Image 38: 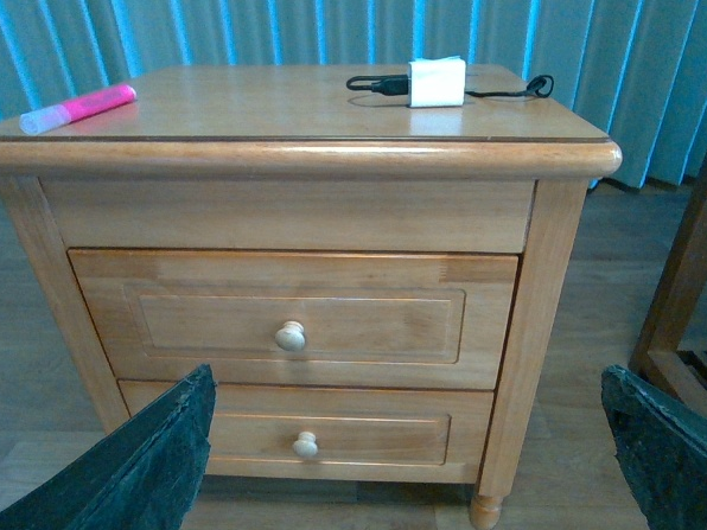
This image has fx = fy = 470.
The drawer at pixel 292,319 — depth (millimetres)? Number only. 415
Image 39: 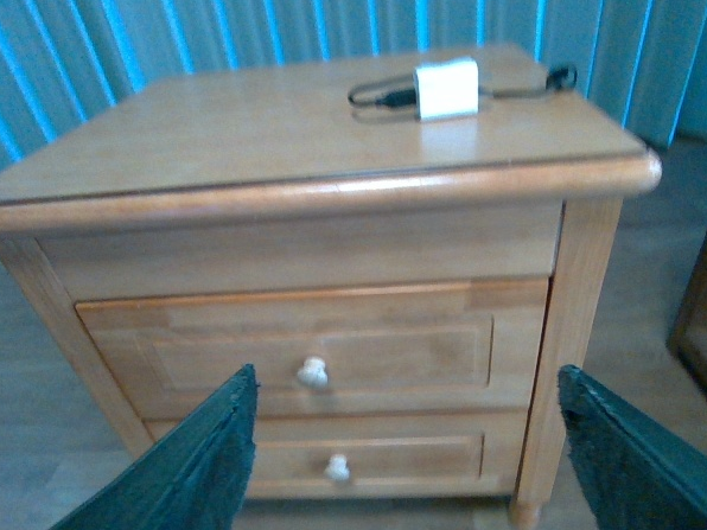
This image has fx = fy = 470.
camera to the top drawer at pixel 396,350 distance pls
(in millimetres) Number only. 388
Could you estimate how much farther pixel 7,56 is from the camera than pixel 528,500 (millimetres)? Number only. 742
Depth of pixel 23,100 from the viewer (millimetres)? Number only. 1323
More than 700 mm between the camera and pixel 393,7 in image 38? Yes.
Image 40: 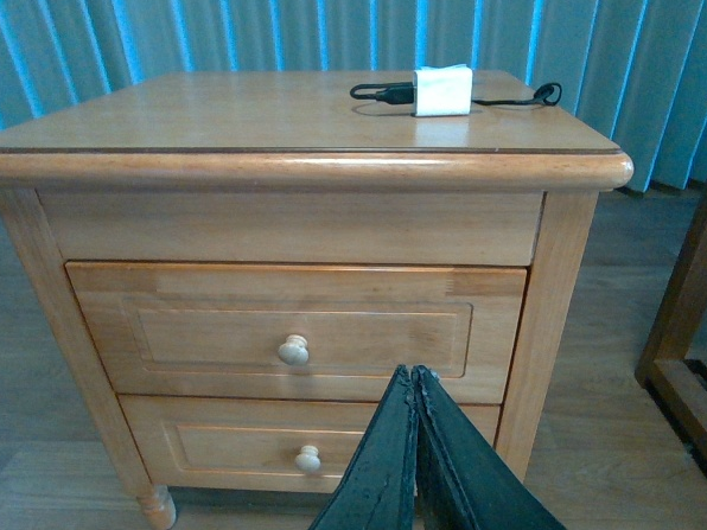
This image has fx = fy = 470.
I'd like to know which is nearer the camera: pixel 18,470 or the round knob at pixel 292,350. round knob at pixel 292,350
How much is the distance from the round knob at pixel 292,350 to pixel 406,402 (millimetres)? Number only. 315
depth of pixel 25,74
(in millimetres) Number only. 1312
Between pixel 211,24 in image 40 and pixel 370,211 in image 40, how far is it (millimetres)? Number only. 1162
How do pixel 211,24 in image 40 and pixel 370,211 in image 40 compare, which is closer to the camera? pixel 370,211 in image 40
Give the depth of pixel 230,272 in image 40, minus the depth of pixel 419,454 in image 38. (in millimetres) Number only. -125
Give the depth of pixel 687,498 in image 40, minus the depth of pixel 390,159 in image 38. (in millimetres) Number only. 284
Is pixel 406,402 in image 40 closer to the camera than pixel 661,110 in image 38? Yes.
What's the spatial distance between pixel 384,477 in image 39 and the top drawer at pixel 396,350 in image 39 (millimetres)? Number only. 196
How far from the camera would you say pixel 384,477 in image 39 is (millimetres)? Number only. 503
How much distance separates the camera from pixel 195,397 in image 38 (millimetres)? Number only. 88
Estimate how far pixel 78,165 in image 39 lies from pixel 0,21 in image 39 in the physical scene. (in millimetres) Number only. 1205
